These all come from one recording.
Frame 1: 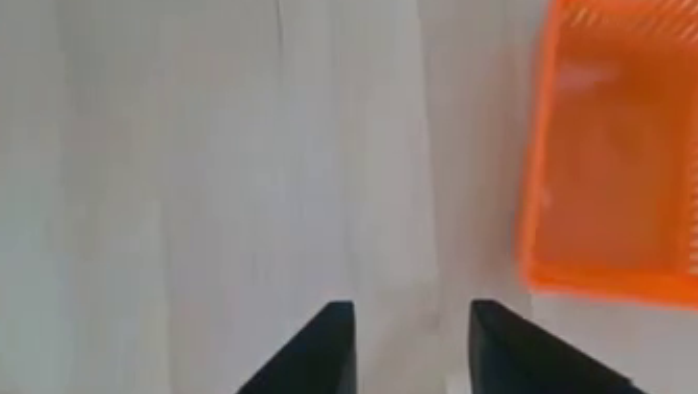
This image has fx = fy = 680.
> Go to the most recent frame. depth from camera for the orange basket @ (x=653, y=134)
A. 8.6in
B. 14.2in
B
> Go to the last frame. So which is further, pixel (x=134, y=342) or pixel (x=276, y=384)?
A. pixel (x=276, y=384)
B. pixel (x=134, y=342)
B
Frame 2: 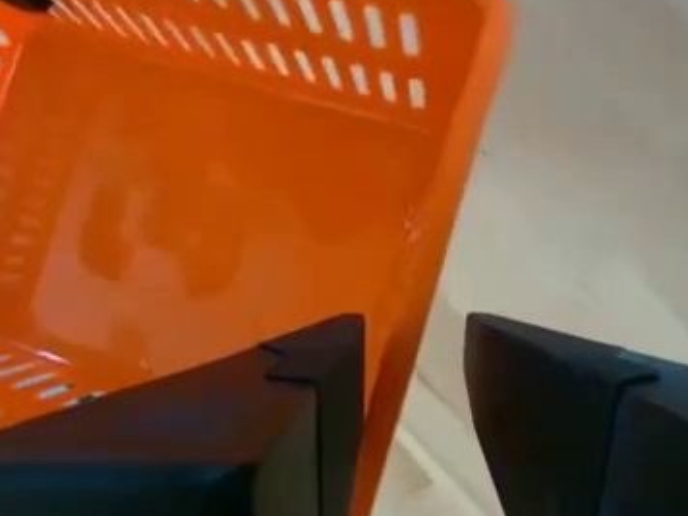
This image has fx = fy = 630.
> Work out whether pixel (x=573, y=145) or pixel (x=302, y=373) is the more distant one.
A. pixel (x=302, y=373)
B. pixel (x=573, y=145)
B
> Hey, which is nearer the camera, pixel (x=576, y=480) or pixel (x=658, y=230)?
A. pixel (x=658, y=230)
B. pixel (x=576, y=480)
B
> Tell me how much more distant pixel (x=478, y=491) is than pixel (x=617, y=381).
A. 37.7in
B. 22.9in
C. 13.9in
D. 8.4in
C
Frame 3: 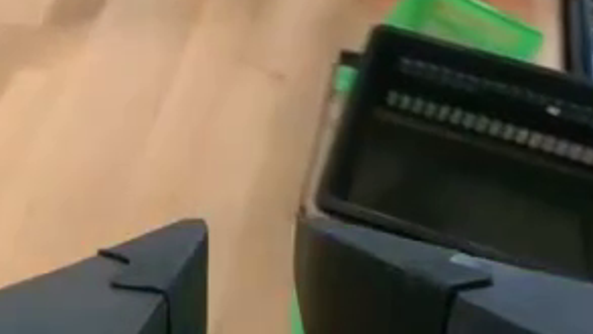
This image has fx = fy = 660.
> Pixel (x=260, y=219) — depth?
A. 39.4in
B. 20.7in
B
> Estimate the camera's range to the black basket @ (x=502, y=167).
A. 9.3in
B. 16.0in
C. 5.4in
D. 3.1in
B
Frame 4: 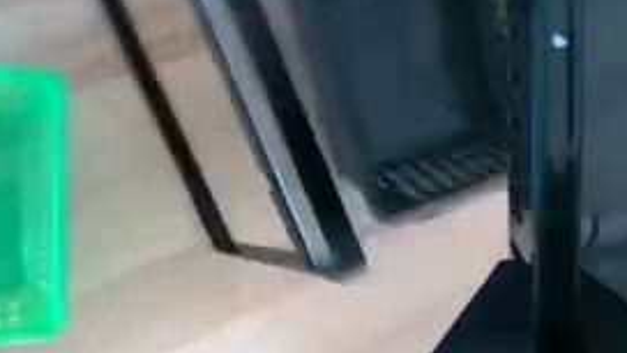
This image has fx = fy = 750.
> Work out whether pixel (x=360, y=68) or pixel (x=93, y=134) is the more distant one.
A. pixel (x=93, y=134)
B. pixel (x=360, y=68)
A
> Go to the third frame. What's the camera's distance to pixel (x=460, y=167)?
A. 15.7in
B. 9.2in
A
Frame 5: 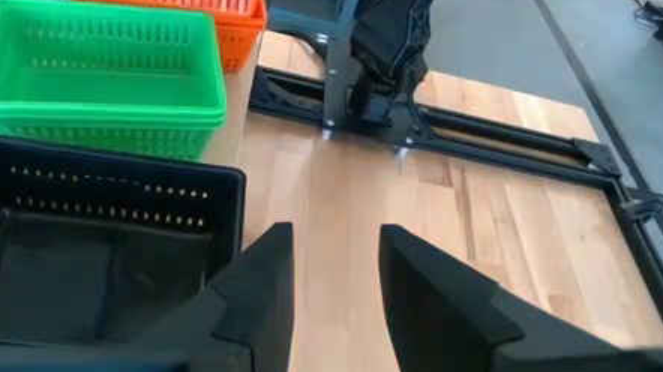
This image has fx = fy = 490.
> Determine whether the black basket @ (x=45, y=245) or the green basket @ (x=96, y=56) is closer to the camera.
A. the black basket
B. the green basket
A
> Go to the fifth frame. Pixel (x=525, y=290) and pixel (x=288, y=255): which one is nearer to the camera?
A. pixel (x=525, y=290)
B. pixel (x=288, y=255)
B
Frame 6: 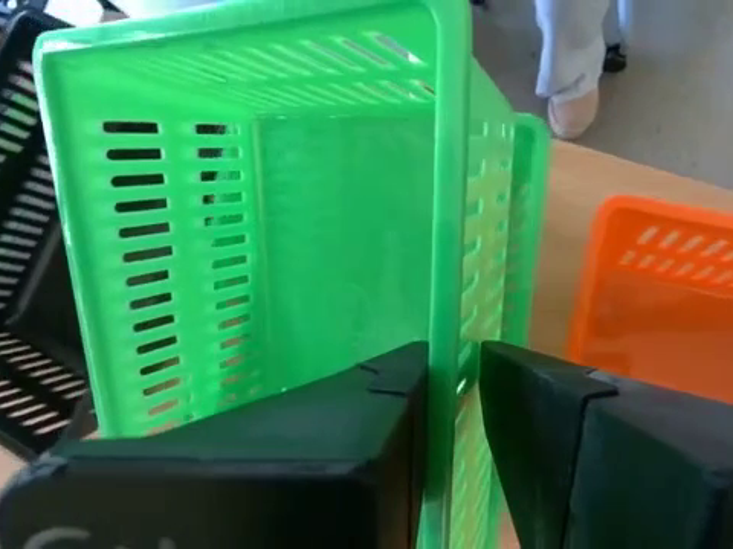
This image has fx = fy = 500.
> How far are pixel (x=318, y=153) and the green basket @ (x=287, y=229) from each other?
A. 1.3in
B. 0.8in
A
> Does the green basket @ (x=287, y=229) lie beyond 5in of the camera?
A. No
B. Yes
B
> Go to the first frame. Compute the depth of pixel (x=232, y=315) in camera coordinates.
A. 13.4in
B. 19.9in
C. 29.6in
A
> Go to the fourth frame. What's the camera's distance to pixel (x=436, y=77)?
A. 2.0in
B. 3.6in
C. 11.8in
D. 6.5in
C
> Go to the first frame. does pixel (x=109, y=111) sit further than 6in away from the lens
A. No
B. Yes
B
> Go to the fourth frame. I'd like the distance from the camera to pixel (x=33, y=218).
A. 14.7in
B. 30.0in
A
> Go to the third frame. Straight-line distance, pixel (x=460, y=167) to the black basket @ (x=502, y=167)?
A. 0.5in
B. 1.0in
B
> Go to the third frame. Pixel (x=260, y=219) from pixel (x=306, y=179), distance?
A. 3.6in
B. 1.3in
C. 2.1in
C
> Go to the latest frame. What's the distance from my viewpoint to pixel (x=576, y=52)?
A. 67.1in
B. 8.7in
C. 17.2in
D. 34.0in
D
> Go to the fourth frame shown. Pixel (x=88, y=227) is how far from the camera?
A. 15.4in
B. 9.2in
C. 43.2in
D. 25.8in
A
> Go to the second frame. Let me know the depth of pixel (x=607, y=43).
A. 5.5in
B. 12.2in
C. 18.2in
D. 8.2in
B
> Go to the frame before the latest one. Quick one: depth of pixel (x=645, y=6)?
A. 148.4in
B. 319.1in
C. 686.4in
A
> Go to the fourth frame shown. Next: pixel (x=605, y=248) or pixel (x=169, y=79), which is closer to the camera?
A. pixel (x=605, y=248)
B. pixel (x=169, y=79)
A
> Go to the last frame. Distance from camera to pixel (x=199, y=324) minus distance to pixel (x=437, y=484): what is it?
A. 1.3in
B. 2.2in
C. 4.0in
C
